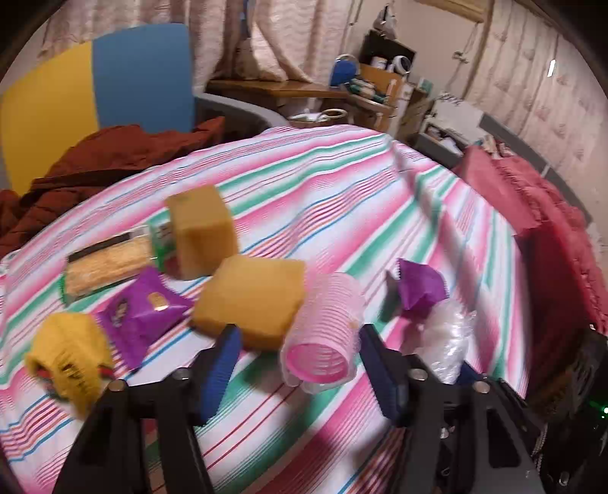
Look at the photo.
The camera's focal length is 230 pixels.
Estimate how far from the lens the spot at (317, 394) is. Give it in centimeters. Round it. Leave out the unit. 13
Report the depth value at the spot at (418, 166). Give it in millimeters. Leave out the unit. 426
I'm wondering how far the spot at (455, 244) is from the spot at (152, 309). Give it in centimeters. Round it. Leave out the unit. 29
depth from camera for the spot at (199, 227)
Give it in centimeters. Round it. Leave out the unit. 14
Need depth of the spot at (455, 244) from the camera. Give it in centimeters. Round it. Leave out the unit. 22
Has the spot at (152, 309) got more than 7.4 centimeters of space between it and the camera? yes
